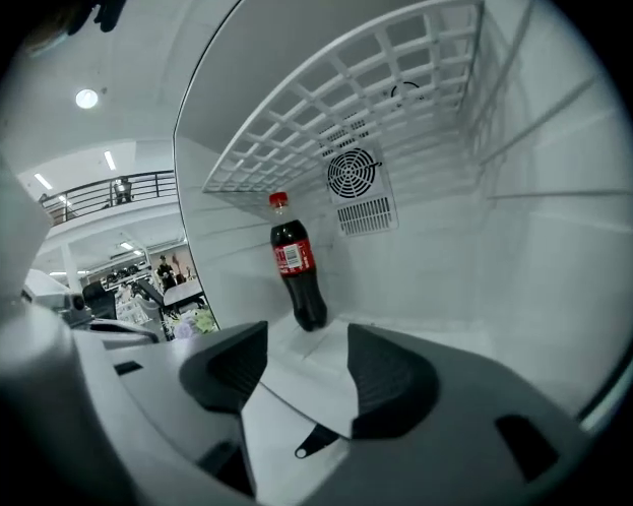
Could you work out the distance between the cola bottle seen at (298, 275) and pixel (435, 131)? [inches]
About 11.3 inches.
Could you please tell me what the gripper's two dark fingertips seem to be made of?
They seem to be made of black rubber or a similar soft plastic.
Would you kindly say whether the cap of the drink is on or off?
The cap is on.
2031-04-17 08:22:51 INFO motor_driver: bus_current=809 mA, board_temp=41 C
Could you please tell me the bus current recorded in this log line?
The recorded bus current is 809 mA.
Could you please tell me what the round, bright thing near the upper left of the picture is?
A ceiling light.
